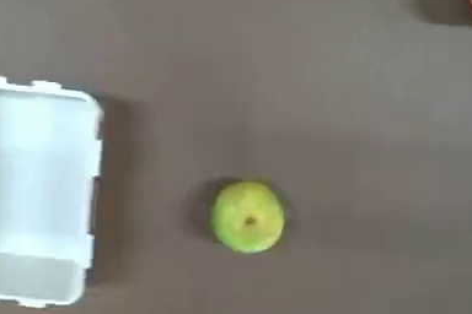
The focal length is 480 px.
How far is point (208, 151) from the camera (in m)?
0.56
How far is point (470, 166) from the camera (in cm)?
57.5
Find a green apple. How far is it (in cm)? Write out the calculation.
Position in the image: (248, 216)
Edges: (213, 217), (284, 217)
Apparent size = 284 - 213 = 71 px
Real size ~ 7.9 cm
Depth = focal length * real size / apparent size = 480 * 7.9 / 71 = 53.4 cm
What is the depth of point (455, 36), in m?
0.54
